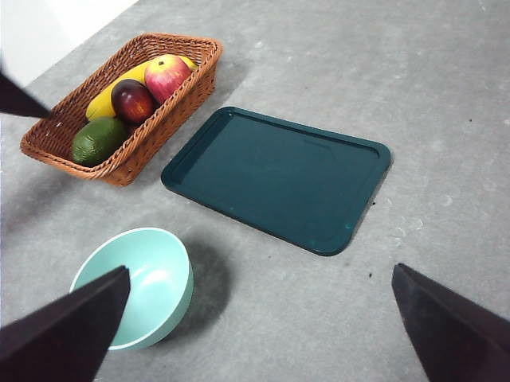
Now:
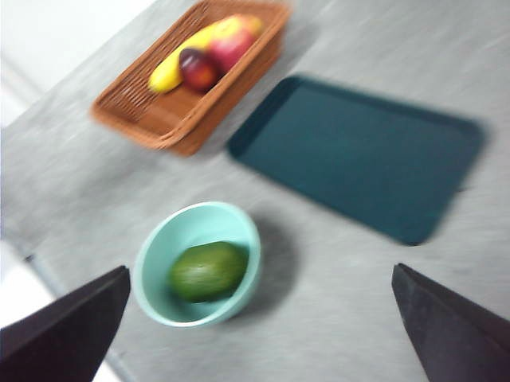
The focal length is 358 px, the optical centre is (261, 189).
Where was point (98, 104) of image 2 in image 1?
[29, 137]
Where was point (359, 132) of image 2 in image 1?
[284, 157]
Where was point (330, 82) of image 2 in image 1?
[258, 113]
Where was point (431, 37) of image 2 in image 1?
[344, 73]
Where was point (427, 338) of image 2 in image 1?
on the gripper
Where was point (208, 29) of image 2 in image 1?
[144, 65]
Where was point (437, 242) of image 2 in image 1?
[352, 251]
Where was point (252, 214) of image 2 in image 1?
[186, 238]
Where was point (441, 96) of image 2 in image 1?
[353, 124]
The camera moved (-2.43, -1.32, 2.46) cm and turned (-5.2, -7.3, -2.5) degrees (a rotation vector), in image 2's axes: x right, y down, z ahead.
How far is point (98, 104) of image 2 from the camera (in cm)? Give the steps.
In image 1: (29, 137)
Lens distortion: small
With the camera's turn undone = (29, 137) rotated by (5.2, 7.3, 2.5) degrees = (89, 99)
Shift in x = 89 - 98 = -9 px, too small to triangulate
Estimated depth: about 52.0 cm
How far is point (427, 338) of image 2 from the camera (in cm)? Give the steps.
In image 1: it moves with the camera, so can't triangulate
Estimated depth: about 10.1 cm
